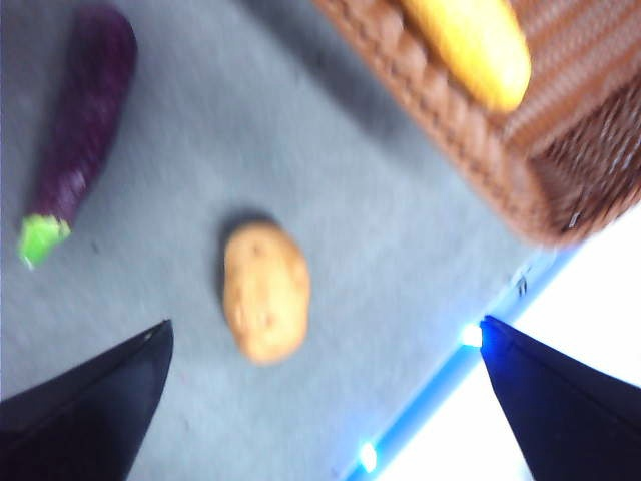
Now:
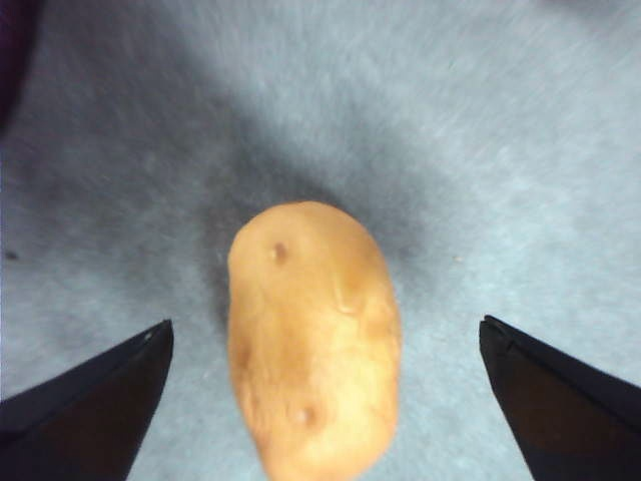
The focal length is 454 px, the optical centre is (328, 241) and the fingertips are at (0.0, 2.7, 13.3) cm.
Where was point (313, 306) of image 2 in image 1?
[272, 272]
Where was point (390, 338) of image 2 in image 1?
[305, 289]
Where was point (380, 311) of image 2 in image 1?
[301, 276]
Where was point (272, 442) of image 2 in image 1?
[250, 333]
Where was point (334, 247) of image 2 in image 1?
[281, 247]
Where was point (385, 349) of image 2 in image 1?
[302, 293]
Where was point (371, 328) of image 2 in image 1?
[297, 283]
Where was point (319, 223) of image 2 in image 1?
[275, 238]
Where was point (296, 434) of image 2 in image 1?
[262, 328]
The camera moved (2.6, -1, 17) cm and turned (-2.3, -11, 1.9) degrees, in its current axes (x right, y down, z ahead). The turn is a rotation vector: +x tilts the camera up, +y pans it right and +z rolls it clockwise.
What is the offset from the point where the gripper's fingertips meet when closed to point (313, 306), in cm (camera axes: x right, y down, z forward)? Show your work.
Match in image 1: (272, 272)
Lens distortion: small
Corrected for the turn = (272, 272) rotated by (2.3, 11, -1.9) degrees = (360, 254)
Parallax in y = 254 - 306 = -52 px
Pixels from centre = 254 - 241 = 13 px
Depth = (focal length · move down - pixels from centre · move ahead) / parallax = (454 · (-1) - 13 · 17) / (-52) = (-454 - 221) / (-52) = -675 / (-52) = 13.0 cm
Right of the camera = (x - centre x) · depth / focal length = (313 - 328) · 13.0 / 454 = -0.4 cm
Down from the camera = (y - centre y) · depth / focal length = (306 - 241) · 13.0 / 454 = 1.9 cm
Offset = (right, down, depth) - fingertips = (-0.4, 1.9, 13.0) - (0.0, 2.7, 13.3) = (-0.4, -0.8, -0.3) cm
Between the fingers? yes
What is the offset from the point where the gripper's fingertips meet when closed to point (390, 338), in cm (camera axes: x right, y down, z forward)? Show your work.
Match in image 1: (305, 289)
Lens distortion: small
Corrected for the turn = (305, 289) rotated by (2.3, 11, -1.9) degrees = (394, 270)
Parallax in y = 270 - 338 = -68 px
Pixels from centre = 270 - 241 = 29 px
Depth = (focal length · move down - pixels from centre · move ahead) / parallax = (454 · (-1) - 29 · 17) / (-68) = (-454 - 493) / (-68) = -947 / (-68) = 13.9 cm
Right of the camera = (x - centre x) · depth / focal length = (390 - 328) · 13.9 / 454 = 1.9 cm
Down from the camera = (y - centre y) · depth / focal length = (338 - 241) · 13.9 / 454 = 3.0 cm
Offset = (right, down, depth) - fingertips = (1.9, 3.0, 13.9) - (0.0, 2.7, 13.3) = (1.9, 0.3, 0.6) cm
Between the fingers? yes
